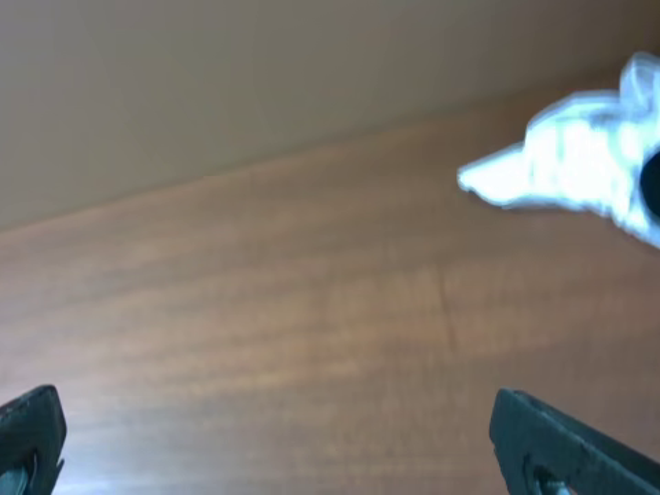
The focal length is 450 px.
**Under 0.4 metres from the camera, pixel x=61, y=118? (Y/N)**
N

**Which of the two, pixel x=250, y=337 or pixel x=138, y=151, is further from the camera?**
pixel x=138, y=151

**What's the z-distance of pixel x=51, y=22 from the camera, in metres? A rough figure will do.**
~0.49 metres

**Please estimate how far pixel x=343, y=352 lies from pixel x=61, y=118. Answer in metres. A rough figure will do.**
~0.50 metres

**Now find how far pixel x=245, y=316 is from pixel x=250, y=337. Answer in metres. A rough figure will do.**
~0.03 metres

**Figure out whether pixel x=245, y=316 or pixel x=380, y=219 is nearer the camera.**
pixel x=245, y=316

